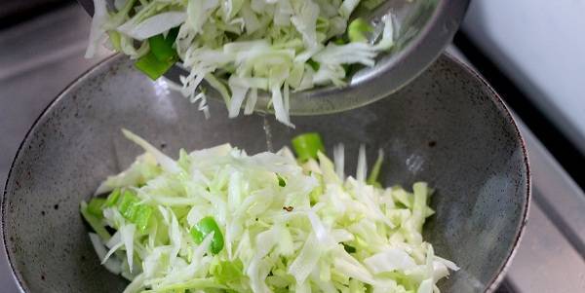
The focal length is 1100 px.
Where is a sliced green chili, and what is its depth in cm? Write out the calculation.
Location: (207, 230)
Edge pixels: (198, 222), (221, 248)
Size in the image = √((221 - 198)² + (248 - 222)²) = 35 px
Physical size ≈ 2.1 cm
Depth = focal length × physical size / size in the image = 1100 × 2.1 / 35 = 66.0 cm
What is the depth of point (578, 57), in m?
0.712
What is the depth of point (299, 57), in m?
0.622
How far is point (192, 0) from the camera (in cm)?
60.7
